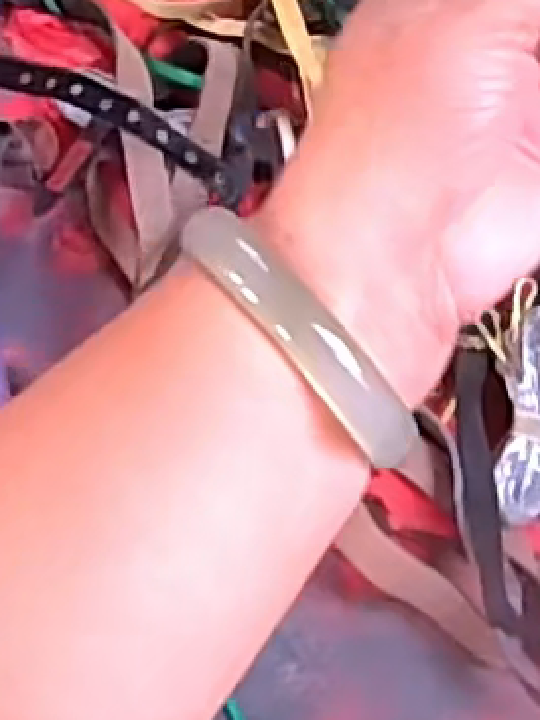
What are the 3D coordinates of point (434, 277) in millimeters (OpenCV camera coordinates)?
(38, -19, 266)

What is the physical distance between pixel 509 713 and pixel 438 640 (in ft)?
0.20

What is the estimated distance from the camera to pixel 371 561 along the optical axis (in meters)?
0.75

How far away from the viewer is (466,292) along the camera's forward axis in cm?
27.5

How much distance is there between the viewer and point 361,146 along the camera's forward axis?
25.7 centimetres

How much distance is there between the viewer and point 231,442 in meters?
0.25

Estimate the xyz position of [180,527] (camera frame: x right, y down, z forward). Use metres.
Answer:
(-0.018, 0.033, 0.253)

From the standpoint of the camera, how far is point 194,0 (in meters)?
0.88

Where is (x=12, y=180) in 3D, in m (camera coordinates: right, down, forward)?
(-0.184, -0.130, 0.843)

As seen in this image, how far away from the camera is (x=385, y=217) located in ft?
0.83

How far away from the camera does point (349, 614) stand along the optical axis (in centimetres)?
79.8

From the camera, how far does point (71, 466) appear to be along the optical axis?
256mm

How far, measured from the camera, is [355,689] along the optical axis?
31.02 inches
